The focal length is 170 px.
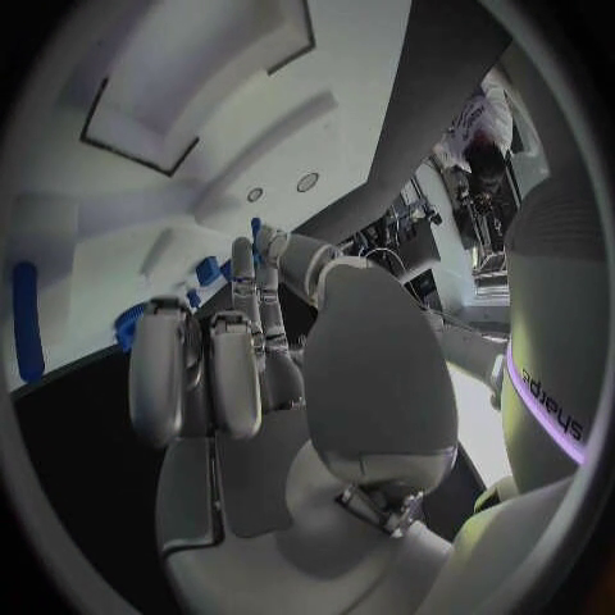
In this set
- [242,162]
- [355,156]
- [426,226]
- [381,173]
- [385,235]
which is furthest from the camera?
[426,226]

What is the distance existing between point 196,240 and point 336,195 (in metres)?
0.18

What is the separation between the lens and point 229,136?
0.07 metres

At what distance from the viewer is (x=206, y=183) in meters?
0.09

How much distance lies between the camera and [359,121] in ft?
0.32

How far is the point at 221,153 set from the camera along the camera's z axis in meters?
0.07

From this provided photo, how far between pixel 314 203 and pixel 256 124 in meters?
0.13

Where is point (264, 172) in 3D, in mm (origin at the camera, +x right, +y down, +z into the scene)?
(-25, -71, 100)

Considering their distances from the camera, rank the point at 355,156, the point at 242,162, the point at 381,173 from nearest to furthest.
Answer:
1. the point at 242,162
2. the point at 355,156
3. the point at 381,173

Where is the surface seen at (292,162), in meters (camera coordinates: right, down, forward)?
(-0.007, -0.081, 0.105)

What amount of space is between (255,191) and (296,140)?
43mm

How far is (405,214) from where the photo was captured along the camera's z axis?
4.251ft

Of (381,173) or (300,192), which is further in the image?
(381,173)

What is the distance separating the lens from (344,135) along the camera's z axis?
0.341 feet

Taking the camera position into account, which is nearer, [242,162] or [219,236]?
[242,162]

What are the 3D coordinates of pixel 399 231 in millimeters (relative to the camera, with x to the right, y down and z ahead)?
(874, -549, 1372)

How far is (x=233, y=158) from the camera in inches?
3.24

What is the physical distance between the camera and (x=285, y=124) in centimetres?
7.8

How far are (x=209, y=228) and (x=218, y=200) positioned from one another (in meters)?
0.03

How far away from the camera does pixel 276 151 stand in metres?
0.09

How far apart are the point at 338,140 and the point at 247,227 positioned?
0.340 feet

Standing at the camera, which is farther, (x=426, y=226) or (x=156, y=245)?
(x=426, y=226)
